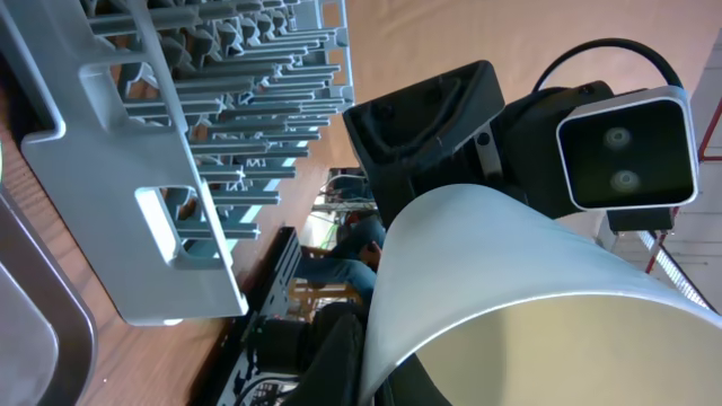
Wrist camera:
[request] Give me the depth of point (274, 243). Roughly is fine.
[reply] Depth: 579 millimeters.
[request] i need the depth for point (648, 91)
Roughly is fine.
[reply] That's 144 millimeters.
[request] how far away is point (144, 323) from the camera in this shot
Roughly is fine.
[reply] Point (144, 323) sits about 285 millimeters away.
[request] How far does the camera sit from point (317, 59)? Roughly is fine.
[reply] Around 631 millimeters.
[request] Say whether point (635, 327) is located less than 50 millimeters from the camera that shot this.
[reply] No.
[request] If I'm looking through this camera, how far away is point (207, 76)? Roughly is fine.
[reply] I'd say 347 millimeters.
